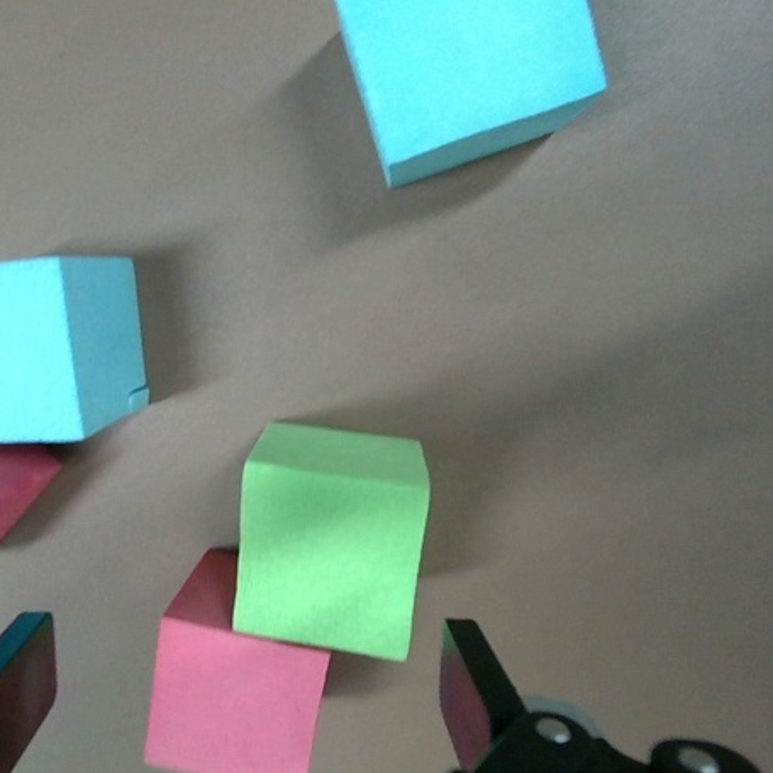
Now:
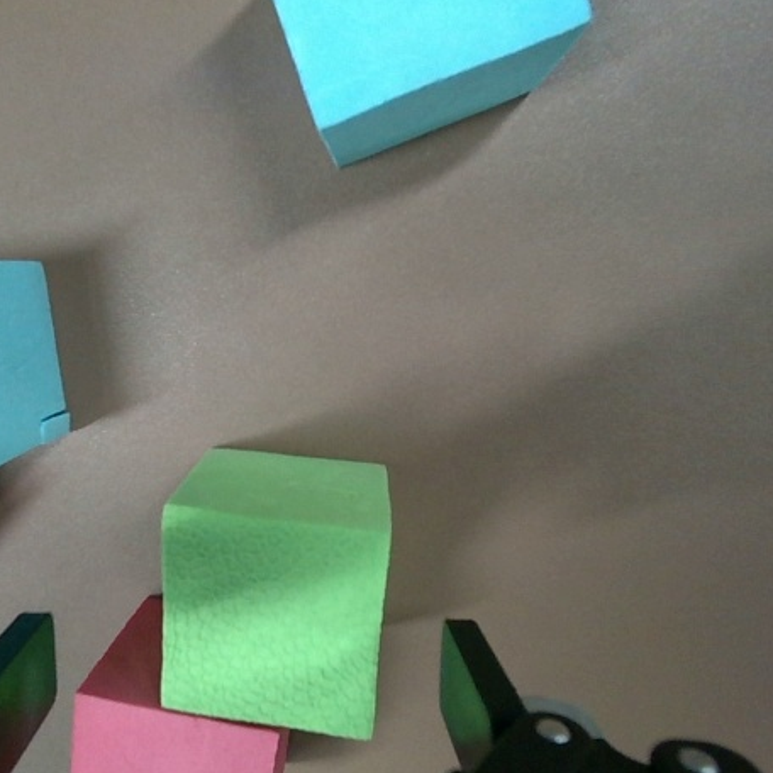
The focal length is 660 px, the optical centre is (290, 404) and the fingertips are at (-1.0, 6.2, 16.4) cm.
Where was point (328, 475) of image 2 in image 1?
[374, 445]
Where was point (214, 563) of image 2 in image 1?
[285, 511]
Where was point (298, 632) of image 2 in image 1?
[350, 569]
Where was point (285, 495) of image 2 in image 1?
[340, 460]
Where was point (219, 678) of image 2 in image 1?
[282, 607]
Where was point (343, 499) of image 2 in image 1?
[388, 463]
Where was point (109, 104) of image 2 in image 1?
[196, 128]
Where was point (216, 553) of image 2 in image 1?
[287, 502]
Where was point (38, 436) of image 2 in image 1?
[127, 406]
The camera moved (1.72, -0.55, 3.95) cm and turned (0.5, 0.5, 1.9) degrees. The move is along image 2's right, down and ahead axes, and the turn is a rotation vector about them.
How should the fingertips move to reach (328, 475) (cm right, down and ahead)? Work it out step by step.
Match in image 1: (374, 445)
Lens distortion: small
Corrected for the turn = (374, 445) rotated by (-0.5, -0.5, -1.9) degrees = (370, 448)
Disparity in x = 370 - 328 = 42 px
Pixels from centre = 370 - 290 = 80 px
Depth = (focal length × move right - pixels from centre × move ahead) / disparity = (660 × 1.72 - 80 × 3.95) / 42 = (1135.2 - 316) / 42 = 819.2 / 42 = 19.5 cm
Right of the camera = (x - centre x) × depth / focal length = (328 - 290) × 19.5 / 660 = 1.1 cm
Down from the camera = (y - centre y) × depth / focal length = (475 - 404) × 19.5 / 660 = 2.1 cm
From the fingertips = (right, down, depth) - fingertips = (1.1, 2.1, 19.5) - (-1.0, 6.2, 16.4) = (2.1, -4.1, 3.1) cm
Is that point where the fingertips would close? no
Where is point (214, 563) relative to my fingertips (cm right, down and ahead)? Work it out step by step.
Match in image 1: (285, 511)
Lens distortion: small
Corrected for the turn = (285, 511) rotated by (-0.5, -0.5, -1.9) degrees = (283, 517)
Disparity in x = 283 - 214 = 69 px
Pixels from centre = 283 - 290 = -7 px
Depth = (focal length × move right - pixels from centre × move ahead) / disparity = (660 × 1.72 - (-7) × 3.95) / 69 = (1135.2 - (-27.65)) / 69 = 1162.85 / 69 = 16.9 cm
Right of the camera = (x - centre x) × depth / focal length = (214 - 290) × 16.9 / 660 = -1.9 cm
Down from the camera = (y - centre y) × depth / focal length = (563 - 404) × 16.9 / 660 = 4.1 cm
From the fingertips = (right, down, depth) - fingertips = (-1.9, 4.1, 16.9) - (-1.0, 6.2, 16.4) = (-0.9, -2.1, 0.5) cm
Is that point where the fingertips would close? no
